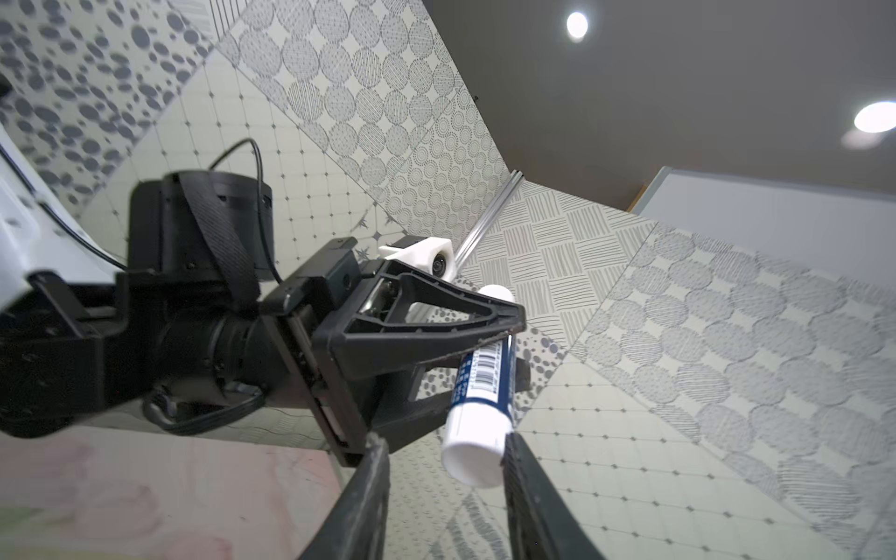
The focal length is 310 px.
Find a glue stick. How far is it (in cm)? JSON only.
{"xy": [480, 415], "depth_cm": 10.5}
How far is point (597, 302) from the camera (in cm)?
67.7
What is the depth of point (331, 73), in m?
0.566
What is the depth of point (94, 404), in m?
0.147
